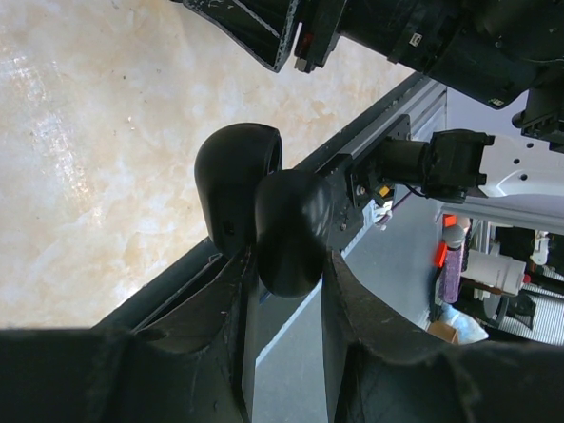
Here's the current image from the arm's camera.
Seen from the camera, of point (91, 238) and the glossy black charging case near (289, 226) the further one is point (91, 238).
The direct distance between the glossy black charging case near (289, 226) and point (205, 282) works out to 25.6 centimetres.
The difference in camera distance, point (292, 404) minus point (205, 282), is 14.5 centimetres.
